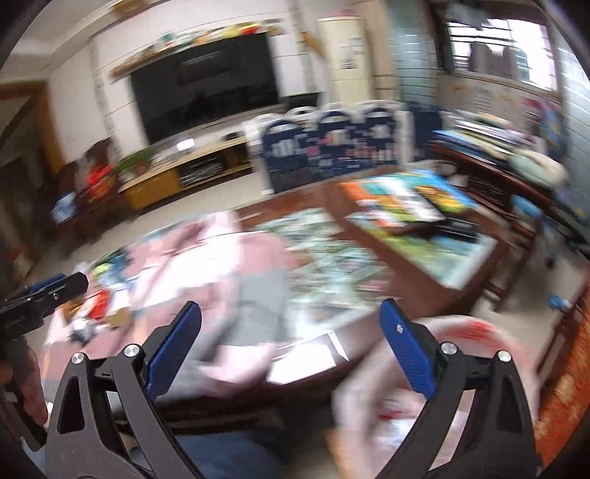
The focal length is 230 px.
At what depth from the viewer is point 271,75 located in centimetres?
211.4

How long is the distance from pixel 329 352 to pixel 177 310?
0.891 ft

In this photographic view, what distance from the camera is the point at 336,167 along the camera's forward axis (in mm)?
1602

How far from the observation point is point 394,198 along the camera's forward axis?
49.3cm

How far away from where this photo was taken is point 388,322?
0.315 feet

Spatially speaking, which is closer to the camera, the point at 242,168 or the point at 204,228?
the point at 204,228

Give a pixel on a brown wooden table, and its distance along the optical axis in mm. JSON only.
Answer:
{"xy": [417, 265], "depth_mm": 375}

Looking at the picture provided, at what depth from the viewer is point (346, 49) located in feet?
5.849

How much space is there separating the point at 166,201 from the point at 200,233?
205.6 centimetres

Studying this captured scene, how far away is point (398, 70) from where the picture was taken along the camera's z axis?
1.971 m

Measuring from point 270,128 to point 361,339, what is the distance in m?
1.373

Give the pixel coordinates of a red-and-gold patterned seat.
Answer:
[564, 398]

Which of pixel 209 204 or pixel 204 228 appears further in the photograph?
pixel 209 204

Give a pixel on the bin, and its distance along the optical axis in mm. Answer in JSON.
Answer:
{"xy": [364, 393], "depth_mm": 214}

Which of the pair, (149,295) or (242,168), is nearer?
(149,295)

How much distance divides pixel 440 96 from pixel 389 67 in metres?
0.721

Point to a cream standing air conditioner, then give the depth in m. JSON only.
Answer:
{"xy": [350, 59], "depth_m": 1.856}

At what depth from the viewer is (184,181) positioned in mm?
2100

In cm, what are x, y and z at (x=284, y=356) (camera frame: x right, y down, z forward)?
(-1.1, 16.4, 28.8)

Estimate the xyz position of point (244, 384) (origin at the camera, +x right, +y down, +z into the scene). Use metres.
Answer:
(-0.060, 0.181, 0.237)

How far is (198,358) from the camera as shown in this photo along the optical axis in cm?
27.8
